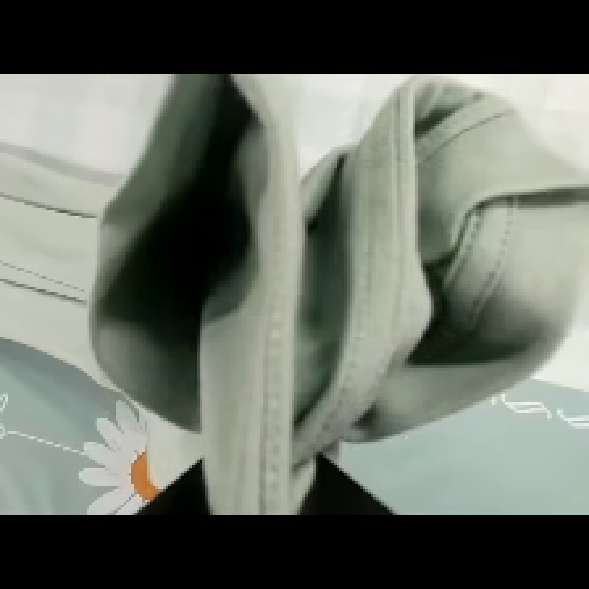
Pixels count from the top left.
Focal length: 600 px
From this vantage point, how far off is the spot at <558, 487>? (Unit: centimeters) 38.7 cm
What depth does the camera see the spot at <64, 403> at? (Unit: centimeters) 44.6 cm
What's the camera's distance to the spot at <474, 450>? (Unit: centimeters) 39.7 cm
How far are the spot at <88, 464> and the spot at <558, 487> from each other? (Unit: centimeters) 32.1 cm
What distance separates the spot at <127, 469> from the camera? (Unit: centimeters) 43.6 cm
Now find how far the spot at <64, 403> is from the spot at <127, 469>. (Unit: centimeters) 6.8 cm
